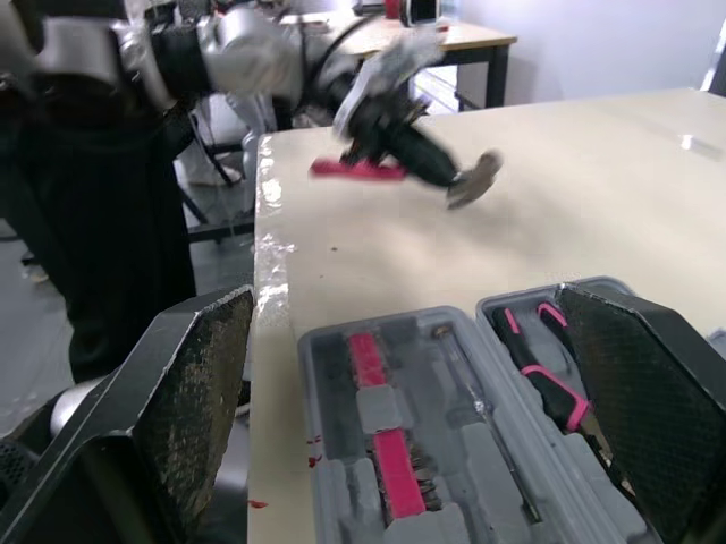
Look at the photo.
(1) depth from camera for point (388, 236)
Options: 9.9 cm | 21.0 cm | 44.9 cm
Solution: 44.9 cm
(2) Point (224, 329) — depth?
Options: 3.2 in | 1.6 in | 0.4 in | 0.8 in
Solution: 3.2 in
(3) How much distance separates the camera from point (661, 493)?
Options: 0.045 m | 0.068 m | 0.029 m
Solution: 0.068 m
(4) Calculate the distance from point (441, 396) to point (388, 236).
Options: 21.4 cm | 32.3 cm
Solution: 21.4 cm
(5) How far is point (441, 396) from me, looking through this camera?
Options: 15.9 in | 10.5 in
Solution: 10.5 in
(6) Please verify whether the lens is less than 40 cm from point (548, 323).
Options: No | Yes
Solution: Yes
